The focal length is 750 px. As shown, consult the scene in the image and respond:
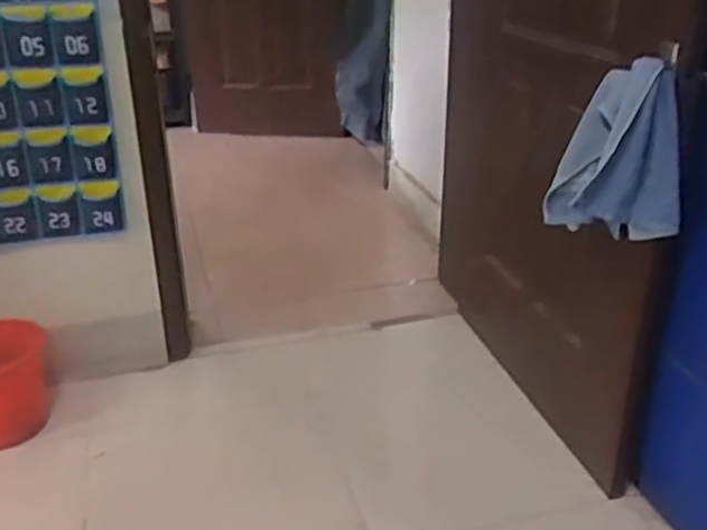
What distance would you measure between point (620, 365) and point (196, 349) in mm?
1164

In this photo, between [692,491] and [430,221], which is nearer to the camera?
[692,491]

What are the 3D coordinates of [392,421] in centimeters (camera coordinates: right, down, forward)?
(9.9, 39.4, 188.9)

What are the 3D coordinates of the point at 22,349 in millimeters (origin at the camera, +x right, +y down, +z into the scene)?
(-840, 214, 1912)

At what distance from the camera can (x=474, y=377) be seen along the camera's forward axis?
1.951m

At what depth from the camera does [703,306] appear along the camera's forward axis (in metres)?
1.605

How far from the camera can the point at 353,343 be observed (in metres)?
2.182

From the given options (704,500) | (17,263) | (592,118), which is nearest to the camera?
(592,118)

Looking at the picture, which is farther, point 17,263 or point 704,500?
point 17,263

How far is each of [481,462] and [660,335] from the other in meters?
0.498

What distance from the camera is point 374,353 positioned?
212.4 cm

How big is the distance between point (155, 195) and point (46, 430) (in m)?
0.676

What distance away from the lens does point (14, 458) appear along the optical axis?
1.865m

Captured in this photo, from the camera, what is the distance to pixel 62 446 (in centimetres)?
191.4

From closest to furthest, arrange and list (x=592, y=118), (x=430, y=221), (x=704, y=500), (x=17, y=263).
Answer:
(x=592, y=118)
(x=704, y=500)
(x=17, y=263)
(x=430, y=221)

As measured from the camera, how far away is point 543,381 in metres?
1.719

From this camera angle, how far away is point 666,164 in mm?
1414

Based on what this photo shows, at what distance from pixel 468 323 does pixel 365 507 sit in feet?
2.155

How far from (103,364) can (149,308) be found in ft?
0.688

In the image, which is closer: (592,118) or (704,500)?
(592,118)

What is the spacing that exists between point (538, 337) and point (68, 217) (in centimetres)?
114.1

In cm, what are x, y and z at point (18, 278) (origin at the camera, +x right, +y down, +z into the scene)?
(-82.3, 3.3, 184.7)

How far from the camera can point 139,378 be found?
2.041 metres
